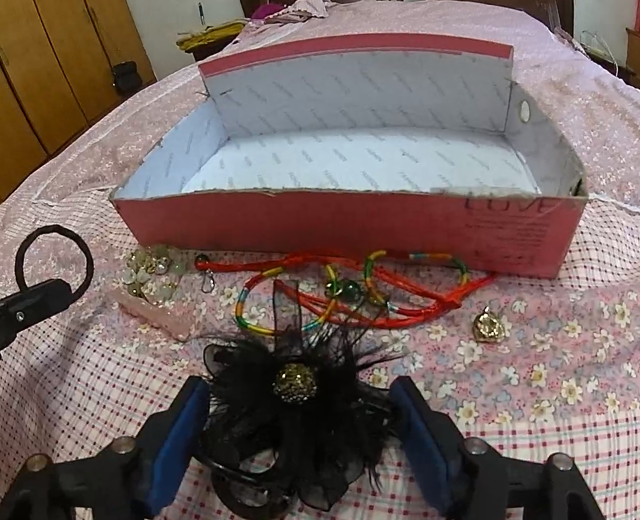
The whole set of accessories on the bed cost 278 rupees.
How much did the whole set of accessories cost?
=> The whole set cost 278 rupees.
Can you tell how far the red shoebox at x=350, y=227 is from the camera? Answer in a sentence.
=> The depth is 15 centimetres.
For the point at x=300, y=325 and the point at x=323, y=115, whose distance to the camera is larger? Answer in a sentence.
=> That's the point at x=323, y=115.
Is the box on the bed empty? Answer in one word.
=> Yes
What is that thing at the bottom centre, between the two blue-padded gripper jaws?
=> A black flower hair accessory
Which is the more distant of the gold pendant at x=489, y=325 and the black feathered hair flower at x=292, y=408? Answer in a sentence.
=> The gold pendant is farther.
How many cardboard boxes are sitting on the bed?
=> Just one
